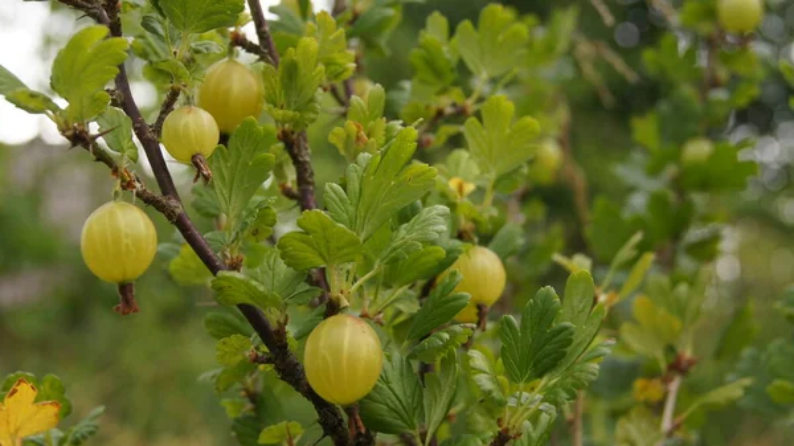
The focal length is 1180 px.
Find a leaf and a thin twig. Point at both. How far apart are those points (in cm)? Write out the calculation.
Leaf: at (380, 185), depth ≈ 25.5 cm
Thin twig: at (166, 109), depth ≈ 27.5 cm
Offset across the image ≈ 5.3 cm
Depth offset = 27.5 − 25.5 = 2.0 cm
Straight-line distance = √(offset across the image² + depth offset²) = √(5.3² + 2.0²) = 5.7 cm
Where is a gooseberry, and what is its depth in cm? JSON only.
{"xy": [343, 359], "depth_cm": 25.1}
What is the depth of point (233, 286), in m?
0.252
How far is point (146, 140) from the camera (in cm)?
26.8
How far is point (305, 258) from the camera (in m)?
0.255
